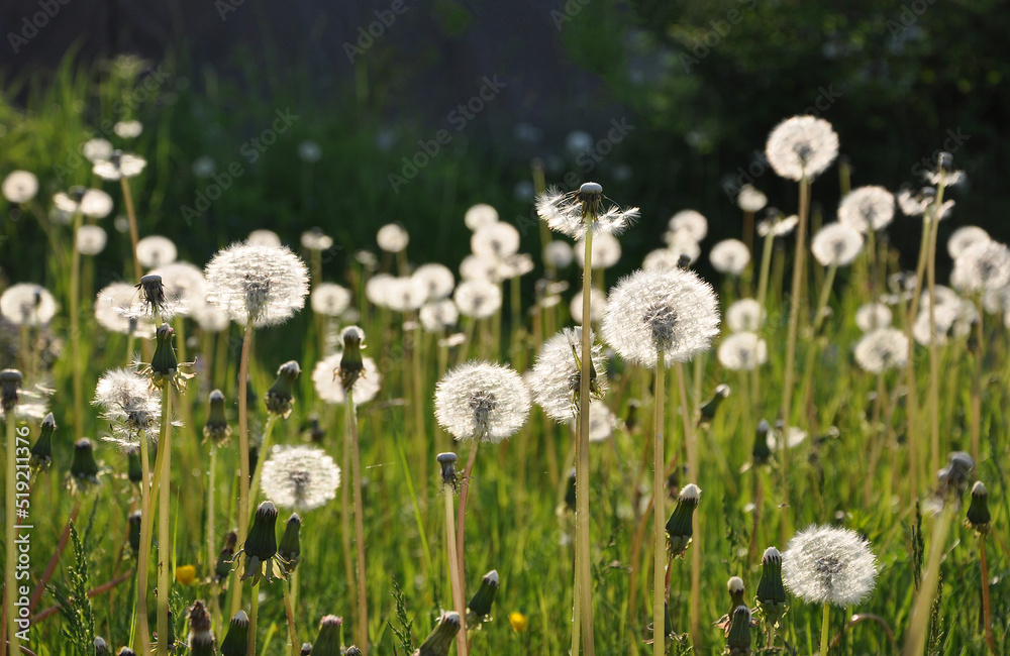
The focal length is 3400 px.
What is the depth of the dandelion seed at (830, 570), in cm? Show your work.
Edge pixels: (782, 565), (876, 565)
True span ~ 3.9 cm
Span in pixels = 876 - 782 = 94 px
Depth = focal length * true span / span in pixels = 3400 * 3.9 / 94 = 141.1 cm
